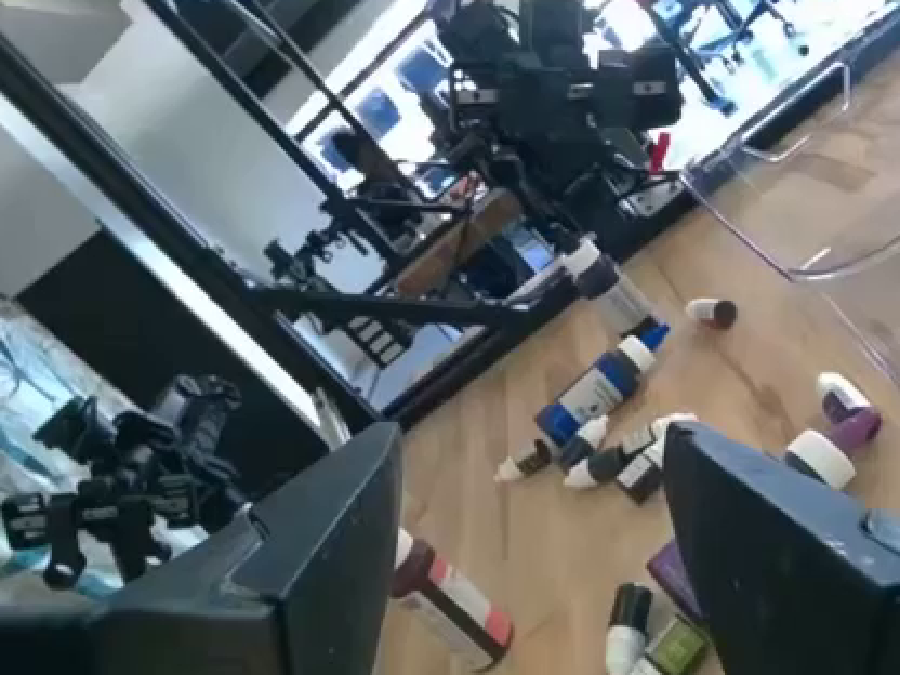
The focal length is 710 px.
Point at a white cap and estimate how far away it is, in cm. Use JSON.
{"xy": [814, 448], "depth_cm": 30.3}
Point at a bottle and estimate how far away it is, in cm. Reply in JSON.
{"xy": [433, 591], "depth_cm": 37.5}
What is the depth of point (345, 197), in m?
2.35
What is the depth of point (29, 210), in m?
2.93
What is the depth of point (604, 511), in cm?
42.5
